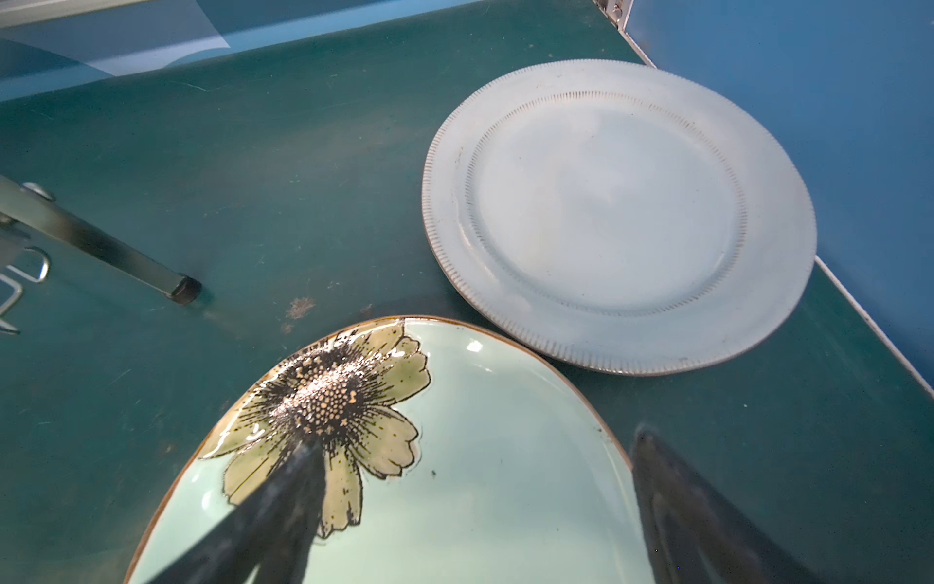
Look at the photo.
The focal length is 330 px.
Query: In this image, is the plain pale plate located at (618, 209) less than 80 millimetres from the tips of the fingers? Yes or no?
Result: No.
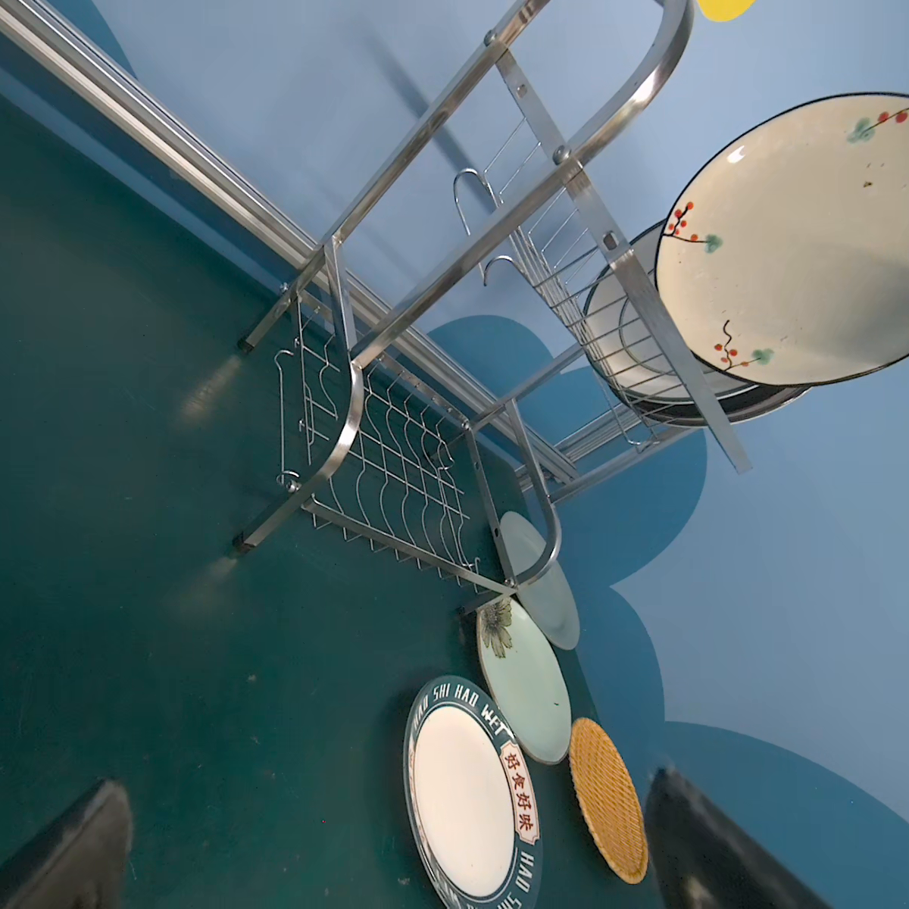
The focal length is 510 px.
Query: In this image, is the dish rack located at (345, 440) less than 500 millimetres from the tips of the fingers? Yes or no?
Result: Yes.
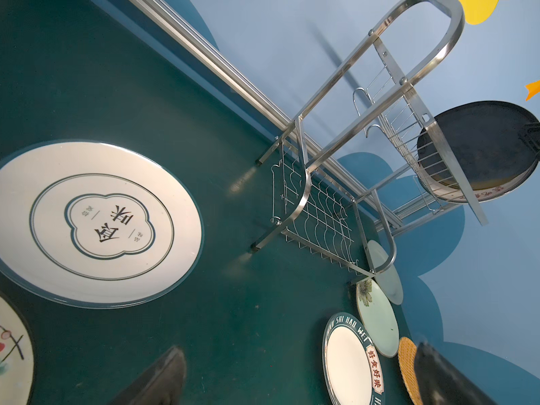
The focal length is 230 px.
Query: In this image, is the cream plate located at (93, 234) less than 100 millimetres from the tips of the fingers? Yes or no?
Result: No.
